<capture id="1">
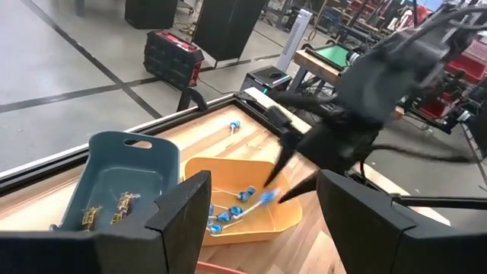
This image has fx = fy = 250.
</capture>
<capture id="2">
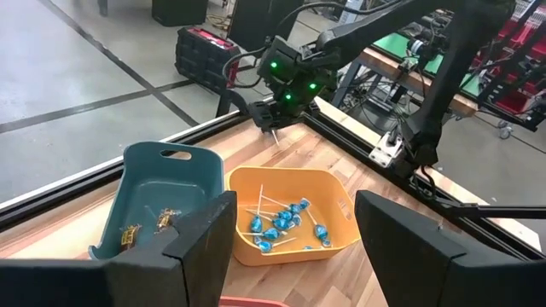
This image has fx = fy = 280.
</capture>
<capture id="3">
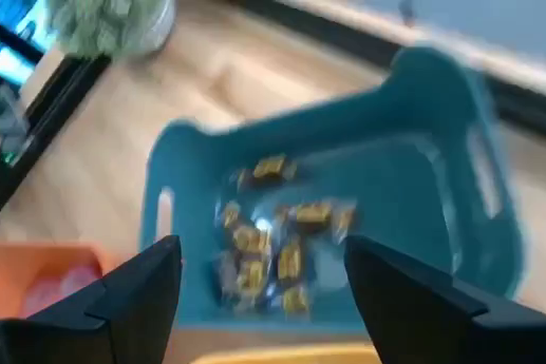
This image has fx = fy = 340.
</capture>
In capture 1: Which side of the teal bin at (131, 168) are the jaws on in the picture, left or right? Right.
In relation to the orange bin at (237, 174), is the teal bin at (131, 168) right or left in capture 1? Left.
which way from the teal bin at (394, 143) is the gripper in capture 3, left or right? Left.
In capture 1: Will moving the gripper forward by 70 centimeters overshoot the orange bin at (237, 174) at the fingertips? Yep.
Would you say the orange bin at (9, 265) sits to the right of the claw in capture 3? Nope.
